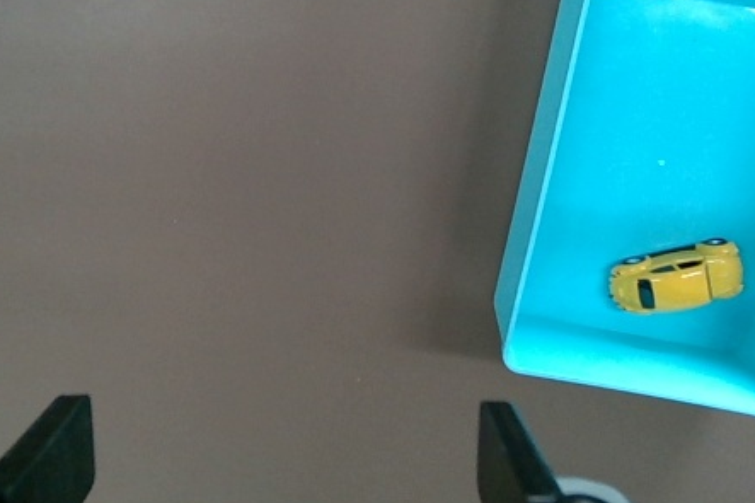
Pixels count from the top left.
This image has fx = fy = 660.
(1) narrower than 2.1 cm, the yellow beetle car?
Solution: No.
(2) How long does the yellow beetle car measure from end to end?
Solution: 10.5 cm.
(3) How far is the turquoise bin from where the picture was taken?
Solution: 54.4 cm.
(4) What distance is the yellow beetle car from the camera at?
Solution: 52.8 cm.
